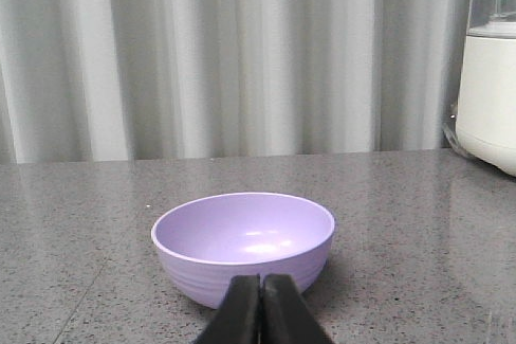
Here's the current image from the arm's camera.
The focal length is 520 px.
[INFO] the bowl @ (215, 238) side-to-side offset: 4 centimeters left.
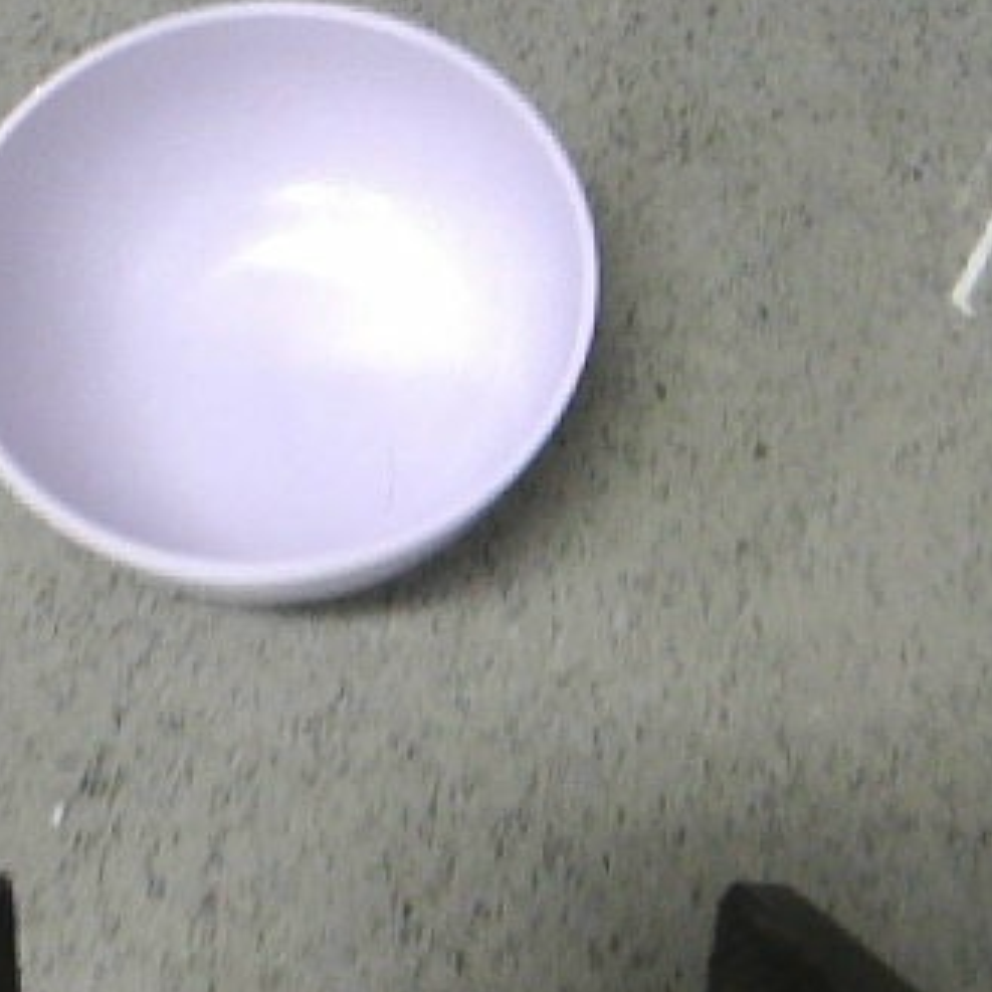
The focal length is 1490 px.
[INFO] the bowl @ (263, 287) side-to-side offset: 2 centimeters left.
